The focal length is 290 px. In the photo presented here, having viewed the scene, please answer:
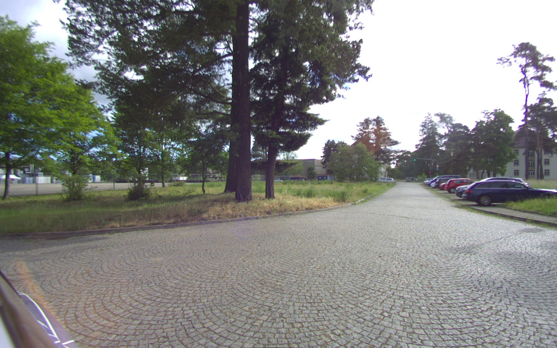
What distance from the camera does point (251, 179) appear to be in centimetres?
1354

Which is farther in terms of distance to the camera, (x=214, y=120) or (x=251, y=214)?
(x=214, y=120)

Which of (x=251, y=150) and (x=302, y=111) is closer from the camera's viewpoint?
(x=251, y=150)

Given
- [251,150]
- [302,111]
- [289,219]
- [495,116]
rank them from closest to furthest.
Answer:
[289,219], [251,150], [302,111], [495,116]

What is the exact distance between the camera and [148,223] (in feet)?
31.9

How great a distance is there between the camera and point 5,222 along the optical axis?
30.2 ft

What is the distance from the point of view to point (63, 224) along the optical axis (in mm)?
9297

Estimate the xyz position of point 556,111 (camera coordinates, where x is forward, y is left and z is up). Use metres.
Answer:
(58.34, -57.01, 12.14)

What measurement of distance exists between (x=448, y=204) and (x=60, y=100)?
25807mm

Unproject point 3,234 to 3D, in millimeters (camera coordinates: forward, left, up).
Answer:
(8335, 7795, -1724)

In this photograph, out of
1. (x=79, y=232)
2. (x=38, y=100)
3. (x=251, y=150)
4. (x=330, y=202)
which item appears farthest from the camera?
(x=38, y=100)

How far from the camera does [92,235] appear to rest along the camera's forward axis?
8827mm

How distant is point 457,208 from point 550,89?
4303 centimetres

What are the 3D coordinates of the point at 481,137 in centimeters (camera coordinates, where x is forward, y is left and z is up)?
(6632, -4751, 788)

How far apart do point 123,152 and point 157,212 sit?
21.6 m

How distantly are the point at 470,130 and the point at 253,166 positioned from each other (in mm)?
69317

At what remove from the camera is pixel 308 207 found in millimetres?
14333

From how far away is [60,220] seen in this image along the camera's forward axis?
9666mm

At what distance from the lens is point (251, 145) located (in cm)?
1339

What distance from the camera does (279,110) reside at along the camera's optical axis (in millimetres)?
14517

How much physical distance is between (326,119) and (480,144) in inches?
2571

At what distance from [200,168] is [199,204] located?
804 centimetres

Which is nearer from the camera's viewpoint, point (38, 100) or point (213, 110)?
point (213, 110)
